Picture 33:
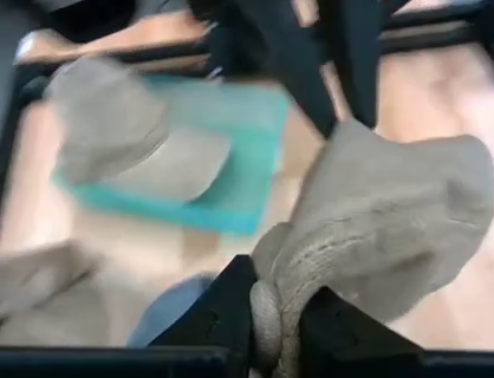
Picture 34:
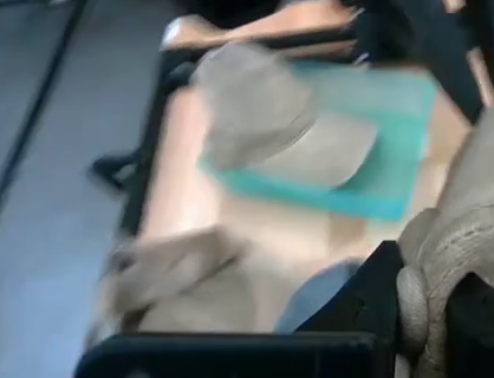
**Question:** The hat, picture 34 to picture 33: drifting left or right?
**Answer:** left

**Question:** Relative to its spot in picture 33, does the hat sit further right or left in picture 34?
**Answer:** right

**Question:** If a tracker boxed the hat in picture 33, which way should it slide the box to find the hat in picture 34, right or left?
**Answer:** right

